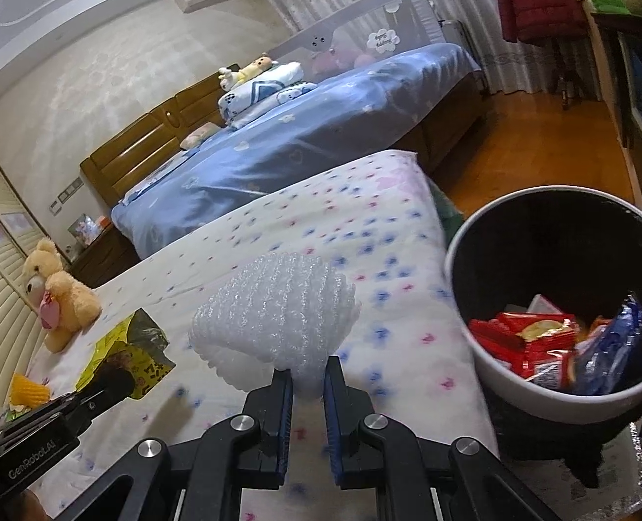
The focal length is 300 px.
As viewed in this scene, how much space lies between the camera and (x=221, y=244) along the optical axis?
0.35 m

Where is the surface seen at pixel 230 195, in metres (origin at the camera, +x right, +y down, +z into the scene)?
(-0.178, -0.131, 0.577)

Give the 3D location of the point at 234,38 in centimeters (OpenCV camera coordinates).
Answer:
(-69.6, -193.4, 201.7)

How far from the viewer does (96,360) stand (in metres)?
0.16

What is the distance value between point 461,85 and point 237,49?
189.0 cm

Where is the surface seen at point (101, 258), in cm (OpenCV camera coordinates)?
(-141.7, -4.3, 160.2)

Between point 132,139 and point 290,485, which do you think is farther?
point 132,139

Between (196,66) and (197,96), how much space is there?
0.957ft

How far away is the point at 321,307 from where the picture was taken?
4.20 inches

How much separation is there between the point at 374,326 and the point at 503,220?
0.16m

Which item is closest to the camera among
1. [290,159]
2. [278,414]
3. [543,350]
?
[278,414]

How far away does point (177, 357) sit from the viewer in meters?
0.22

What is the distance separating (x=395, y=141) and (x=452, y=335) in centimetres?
85.9

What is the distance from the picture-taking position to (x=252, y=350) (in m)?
0.10

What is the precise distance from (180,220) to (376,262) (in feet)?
1.52

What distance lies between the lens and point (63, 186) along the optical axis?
1.44 metres

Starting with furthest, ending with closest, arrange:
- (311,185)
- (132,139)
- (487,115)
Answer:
(132,139) > (487,115) > (311,185)

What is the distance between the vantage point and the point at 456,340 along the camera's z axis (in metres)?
0.14

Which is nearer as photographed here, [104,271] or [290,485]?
[290,485]

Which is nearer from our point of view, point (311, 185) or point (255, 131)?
point (311, 185)

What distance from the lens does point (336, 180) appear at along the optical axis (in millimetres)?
335

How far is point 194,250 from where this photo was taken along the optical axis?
0.37 metres

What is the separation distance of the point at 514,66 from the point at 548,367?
7.676ft
